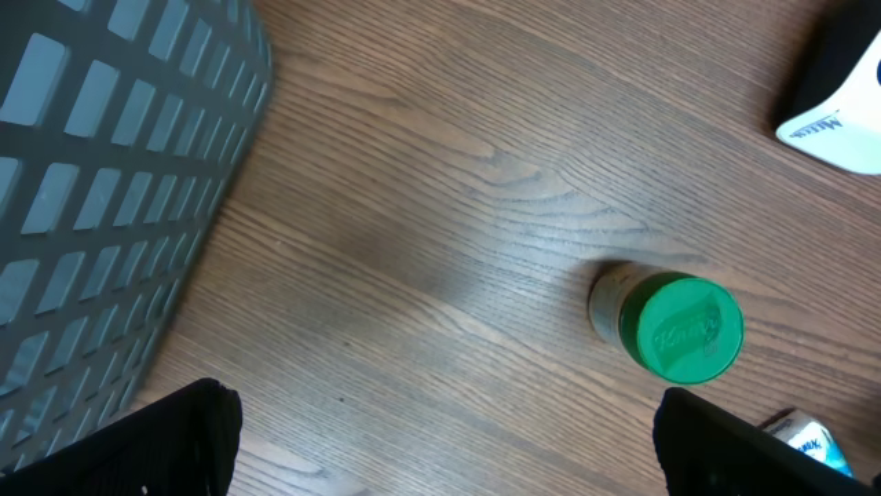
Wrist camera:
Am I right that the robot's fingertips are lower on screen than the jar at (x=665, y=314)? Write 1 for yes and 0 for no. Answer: 1
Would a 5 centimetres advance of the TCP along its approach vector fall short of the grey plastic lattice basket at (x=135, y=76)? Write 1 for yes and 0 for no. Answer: 1
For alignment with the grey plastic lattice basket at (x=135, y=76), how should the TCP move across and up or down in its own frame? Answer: left by 11.5 centimetres; up by 5.7 centimetres
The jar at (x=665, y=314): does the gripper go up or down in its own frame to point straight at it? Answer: down
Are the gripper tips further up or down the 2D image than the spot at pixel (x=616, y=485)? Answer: up
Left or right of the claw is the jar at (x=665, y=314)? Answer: right
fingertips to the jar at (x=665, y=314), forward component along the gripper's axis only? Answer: 14.8 centimetres
